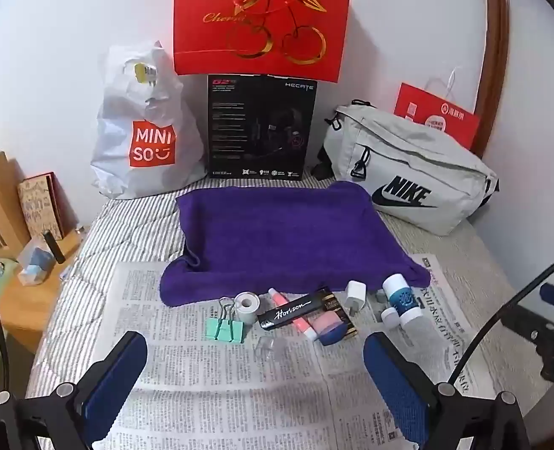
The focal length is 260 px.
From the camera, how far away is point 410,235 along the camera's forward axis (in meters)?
0.484

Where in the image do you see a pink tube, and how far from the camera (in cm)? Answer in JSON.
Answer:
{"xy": [303, 327], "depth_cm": 28.6}

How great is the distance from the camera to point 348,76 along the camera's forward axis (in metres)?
0.532

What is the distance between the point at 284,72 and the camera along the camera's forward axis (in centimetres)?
43.0

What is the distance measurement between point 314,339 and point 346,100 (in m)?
0.540

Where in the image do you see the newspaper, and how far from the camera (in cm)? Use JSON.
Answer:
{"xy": [217, 410], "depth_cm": 20.3}

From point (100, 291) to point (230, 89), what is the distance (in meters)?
0.413

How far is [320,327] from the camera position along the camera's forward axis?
0.286m

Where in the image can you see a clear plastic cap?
(268, 347)

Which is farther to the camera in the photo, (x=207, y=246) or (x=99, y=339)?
(x=207, y=246)

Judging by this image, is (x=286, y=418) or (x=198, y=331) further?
(x=198, y=331)

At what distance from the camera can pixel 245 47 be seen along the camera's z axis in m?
0.389

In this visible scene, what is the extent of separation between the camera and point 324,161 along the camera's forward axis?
622mm

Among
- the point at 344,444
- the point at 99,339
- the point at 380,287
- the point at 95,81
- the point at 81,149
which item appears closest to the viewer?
the point at 344,444

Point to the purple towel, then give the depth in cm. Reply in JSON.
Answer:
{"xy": [281, 228], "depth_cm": 44.0}

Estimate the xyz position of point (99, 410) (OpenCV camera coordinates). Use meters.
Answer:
(-0.055, 0.056, 0.050)

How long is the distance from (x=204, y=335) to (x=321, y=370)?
142mm

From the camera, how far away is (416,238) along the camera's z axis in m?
0.479

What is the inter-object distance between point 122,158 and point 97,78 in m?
0.273

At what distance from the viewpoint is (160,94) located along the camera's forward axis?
34.2 centimetres

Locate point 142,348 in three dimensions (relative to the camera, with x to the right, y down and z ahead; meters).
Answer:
(-0.057, 0.051, 0.090)
